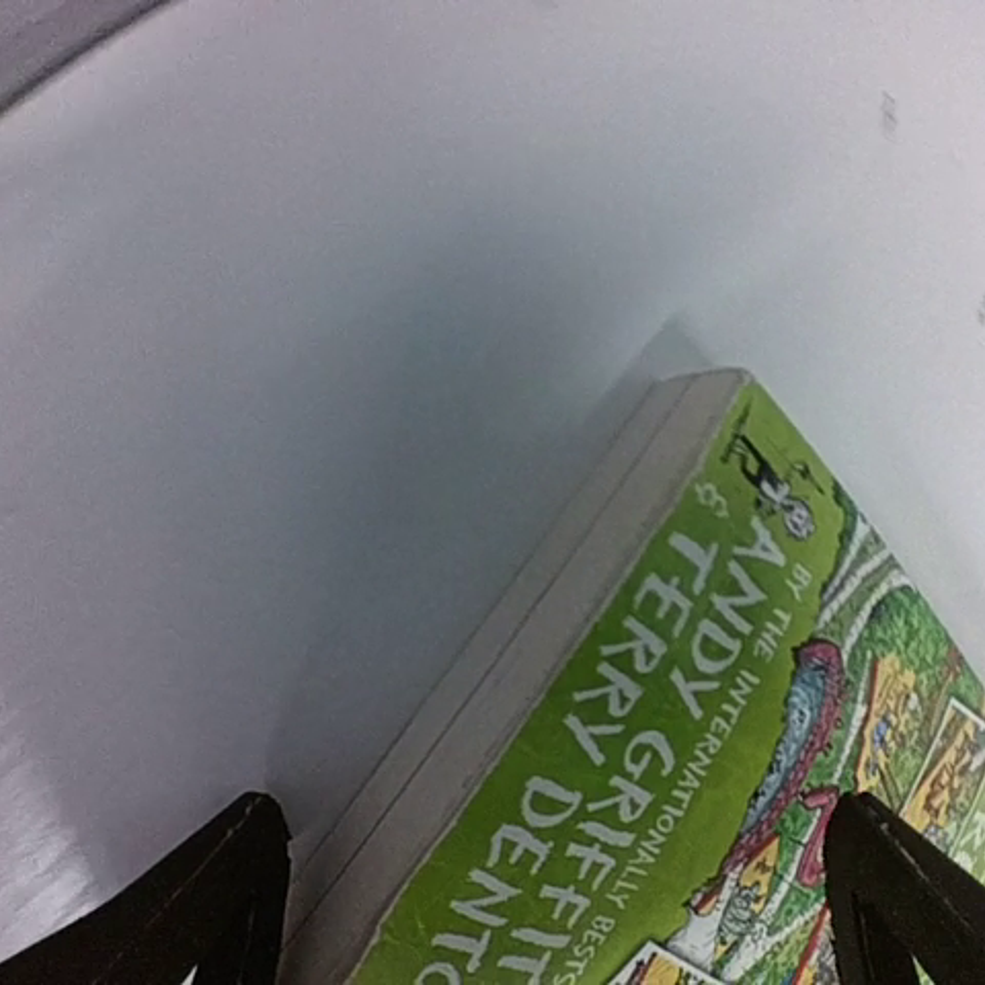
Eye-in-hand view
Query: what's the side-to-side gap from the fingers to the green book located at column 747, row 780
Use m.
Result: Right: 0.029 m.
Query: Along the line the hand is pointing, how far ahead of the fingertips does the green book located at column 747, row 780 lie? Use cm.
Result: 0.9 cm.
